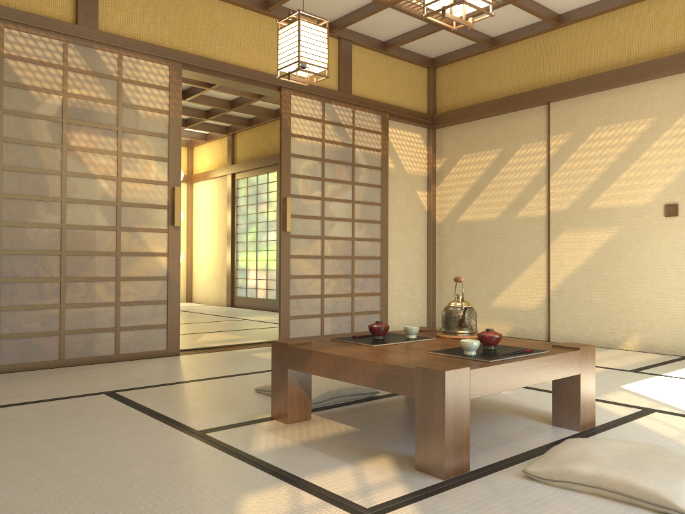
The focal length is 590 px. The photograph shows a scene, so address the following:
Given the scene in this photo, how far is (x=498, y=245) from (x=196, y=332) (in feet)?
10.5

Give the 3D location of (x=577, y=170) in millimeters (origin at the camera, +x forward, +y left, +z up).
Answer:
(5340, -2117, 780)

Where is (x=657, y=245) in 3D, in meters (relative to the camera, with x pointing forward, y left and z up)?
(4.81, -2.56, 0.09)

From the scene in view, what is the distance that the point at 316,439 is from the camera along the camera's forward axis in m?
2.35

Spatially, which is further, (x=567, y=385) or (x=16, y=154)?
(x=16, y=154)

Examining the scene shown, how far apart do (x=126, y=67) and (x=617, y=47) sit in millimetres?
4023

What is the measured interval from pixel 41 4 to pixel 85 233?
1.58m

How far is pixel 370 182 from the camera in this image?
590 centimetres

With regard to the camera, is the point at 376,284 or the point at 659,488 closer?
the point at 659,488

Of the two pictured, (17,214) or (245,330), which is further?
(245,330)

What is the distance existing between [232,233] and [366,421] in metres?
7.64

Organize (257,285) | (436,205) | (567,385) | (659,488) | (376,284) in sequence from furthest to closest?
1. (257,285)
2. (436,205)
3. (376,284)
4. (567,385)
5. (659,488)

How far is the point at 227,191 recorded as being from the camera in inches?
395

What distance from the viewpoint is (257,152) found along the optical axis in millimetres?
9415

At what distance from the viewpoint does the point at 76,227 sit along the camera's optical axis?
4084 mm

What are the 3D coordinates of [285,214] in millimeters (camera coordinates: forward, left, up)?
(5217, 503, 374)

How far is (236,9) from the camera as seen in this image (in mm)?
5039

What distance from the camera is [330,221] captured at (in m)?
5.56

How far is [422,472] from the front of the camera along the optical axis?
1974mm

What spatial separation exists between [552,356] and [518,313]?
3.60m

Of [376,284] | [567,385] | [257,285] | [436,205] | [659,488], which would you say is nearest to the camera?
[659,488]

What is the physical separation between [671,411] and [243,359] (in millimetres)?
2759

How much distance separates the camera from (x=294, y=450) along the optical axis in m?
2.21
